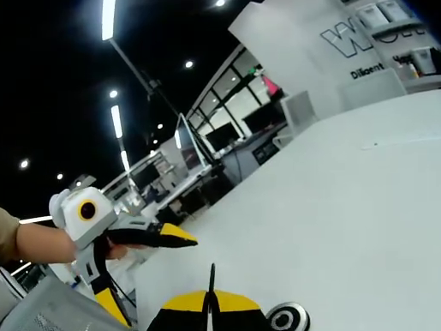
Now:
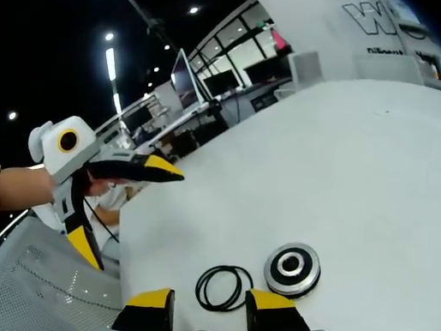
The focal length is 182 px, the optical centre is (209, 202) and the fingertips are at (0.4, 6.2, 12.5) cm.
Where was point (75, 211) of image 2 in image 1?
[100, 274]
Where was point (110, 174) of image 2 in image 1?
[128, 240]
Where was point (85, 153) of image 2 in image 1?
[104, 222]
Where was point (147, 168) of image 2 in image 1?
[163, 236]
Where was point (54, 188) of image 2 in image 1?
[77, 252]
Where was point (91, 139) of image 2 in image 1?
[108, 209]
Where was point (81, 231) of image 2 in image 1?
[108, 293]
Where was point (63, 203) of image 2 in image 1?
[87, 266]
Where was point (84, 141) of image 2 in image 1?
[102, 211]
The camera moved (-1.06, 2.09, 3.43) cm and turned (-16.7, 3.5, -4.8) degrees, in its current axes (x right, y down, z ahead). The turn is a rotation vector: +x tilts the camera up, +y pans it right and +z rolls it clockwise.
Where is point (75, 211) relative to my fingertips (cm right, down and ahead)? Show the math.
Same point in image 1: (100, 274)
Lens distortion: too large to triangulate
Estimated depth ≈ 15.1 cm
Right of the camera ≈ -13.9 cm
Down from the camera ≈ 0.9 cm
Offset = (right, down, depth) − fingertips = (-13.9, 0.9, 15.1) − (0.4, 6.2, 12.5) = (-14.3, -5.3, 2.6) cm
If I closed now, would that point be between the fingertips? no
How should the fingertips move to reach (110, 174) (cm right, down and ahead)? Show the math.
Same point in image 1: (128, 240)
Lens distortion: too large to triangulate
Estimated depth ≈ 21.1 cm
Right of the camera ≈ -13.1 cm
Down from the camera ≈ -3.6 cm
Offset = (right, down, depth) − fingertips = (-13.1, -3.6, 21.1) − (0.4, 6.2, 12.5) = (-13.5, -9.8, 8.6) cm
If I closed now, would that point be between the fingertips? no
